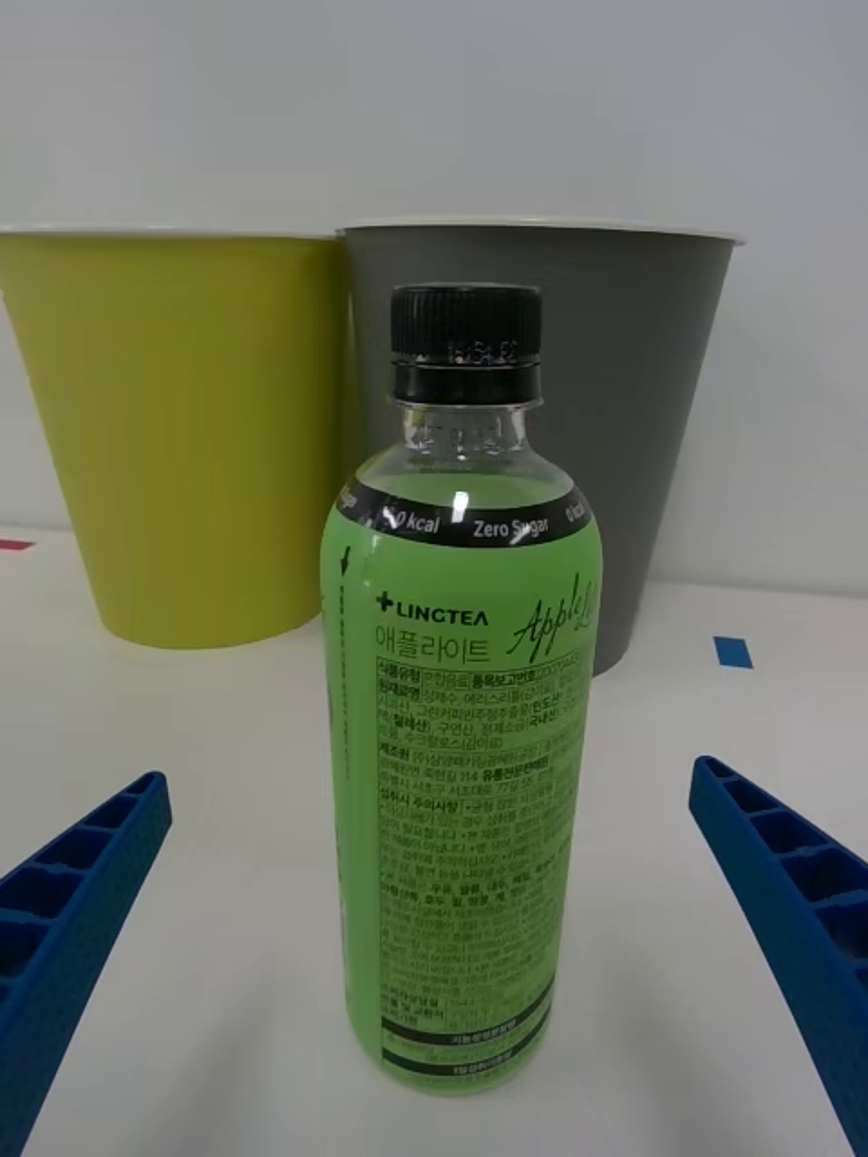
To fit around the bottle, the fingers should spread 5.6 cm.
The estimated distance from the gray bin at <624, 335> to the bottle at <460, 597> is 22.1 cm.
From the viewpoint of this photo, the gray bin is 30.6 cm away.
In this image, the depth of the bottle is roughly 13.2 cm.
